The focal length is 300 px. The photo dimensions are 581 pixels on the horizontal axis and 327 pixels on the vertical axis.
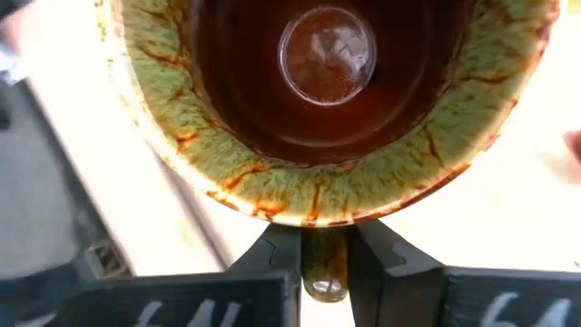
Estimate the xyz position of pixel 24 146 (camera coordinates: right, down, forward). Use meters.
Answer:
(-0.411, -0.026, 0.439)

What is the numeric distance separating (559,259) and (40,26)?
81.4 cm

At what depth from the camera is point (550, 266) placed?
0.370 metres

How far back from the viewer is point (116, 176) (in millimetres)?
425

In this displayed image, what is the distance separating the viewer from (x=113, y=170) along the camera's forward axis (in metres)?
0.427

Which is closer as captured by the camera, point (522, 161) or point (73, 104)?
point (522, 161)

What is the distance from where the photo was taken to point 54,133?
1.435ft

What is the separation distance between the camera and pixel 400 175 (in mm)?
76

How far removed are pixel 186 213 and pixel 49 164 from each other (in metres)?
0.225

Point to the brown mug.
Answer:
(328,100)

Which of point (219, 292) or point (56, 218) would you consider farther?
point (56, 218)

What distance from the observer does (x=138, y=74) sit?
75 mm

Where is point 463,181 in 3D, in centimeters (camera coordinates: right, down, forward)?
(22.2, 2.3, 39.0)

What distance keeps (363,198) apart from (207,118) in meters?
0.053

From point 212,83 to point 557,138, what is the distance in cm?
47.2

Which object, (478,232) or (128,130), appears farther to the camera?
(128,130)

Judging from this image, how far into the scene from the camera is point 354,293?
0.083m

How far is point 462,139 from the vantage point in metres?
0.072
